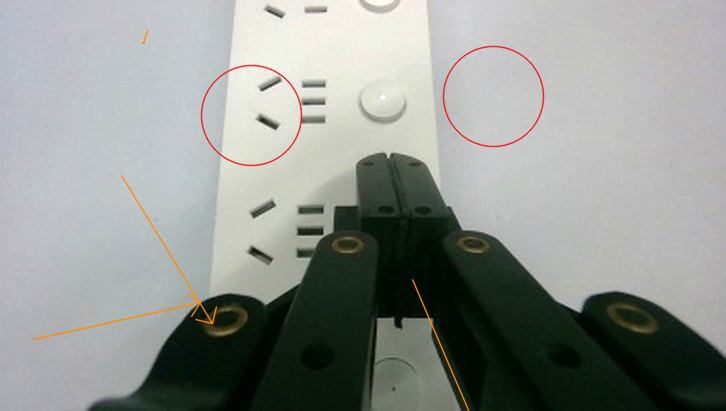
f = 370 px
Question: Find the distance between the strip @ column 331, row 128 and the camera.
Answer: ~0.121 meters

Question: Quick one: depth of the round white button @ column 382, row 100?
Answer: ~0.122 meters

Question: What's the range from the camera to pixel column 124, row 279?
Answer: ~0.137 meters

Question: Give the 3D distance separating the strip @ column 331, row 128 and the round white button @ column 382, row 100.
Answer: ~0.019 meters

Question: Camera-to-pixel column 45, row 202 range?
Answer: ~0.145 meters

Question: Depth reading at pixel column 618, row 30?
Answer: ~0.164 meters

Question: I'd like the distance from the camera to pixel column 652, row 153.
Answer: ~0.148 meters

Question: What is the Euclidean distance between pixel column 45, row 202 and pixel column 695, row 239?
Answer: ~0.250 meters

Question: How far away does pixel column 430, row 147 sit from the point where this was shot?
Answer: ~0.119 meters

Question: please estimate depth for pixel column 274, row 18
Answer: ~0.133 meters

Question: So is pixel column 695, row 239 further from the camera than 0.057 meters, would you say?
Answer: yep

